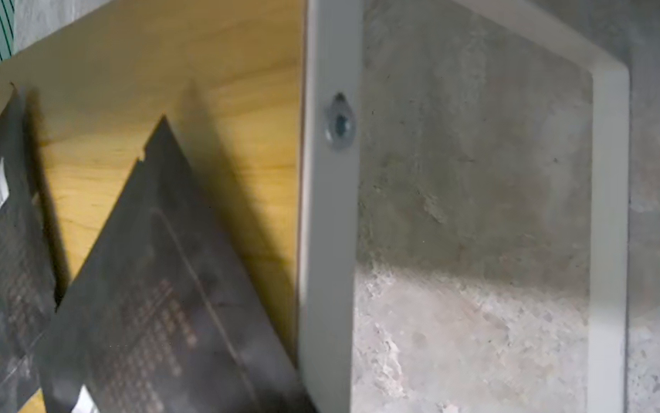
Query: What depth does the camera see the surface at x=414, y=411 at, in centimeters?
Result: 25.1
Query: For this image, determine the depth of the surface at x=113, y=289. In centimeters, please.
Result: 11.9
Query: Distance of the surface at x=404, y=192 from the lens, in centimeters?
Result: 25.4
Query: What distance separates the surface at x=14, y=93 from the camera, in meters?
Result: 0.177
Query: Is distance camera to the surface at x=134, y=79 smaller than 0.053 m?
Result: no
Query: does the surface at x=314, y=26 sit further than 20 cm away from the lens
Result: no
